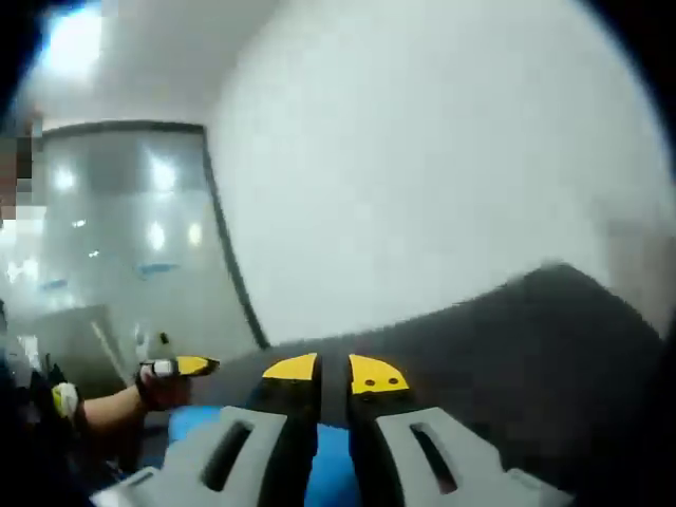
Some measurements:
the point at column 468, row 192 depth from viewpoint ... 0.46 m
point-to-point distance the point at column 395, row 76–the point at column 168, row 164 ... 1.32 m
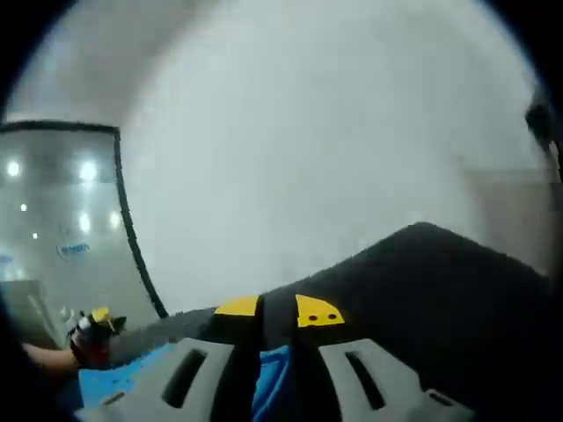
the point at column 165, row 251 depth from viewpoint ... 0.74 m
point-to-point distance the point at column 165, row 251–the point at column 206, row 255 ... 0.30 m
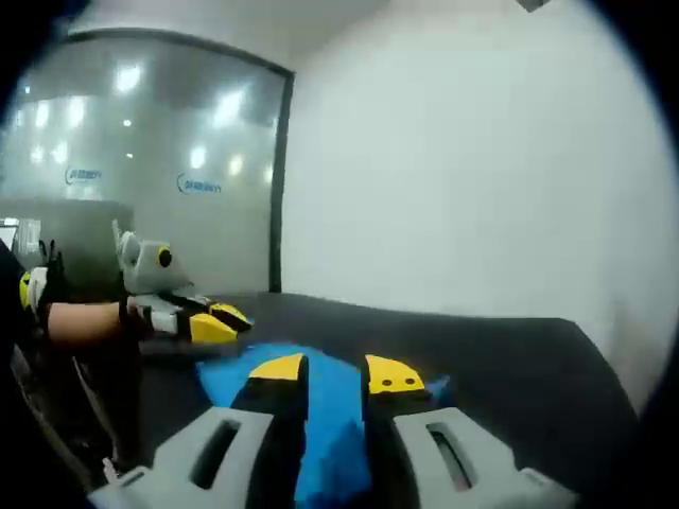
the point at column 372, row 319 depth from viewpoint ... 0.58 m
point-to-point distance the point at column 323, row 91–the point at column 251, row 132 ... 0.46 m
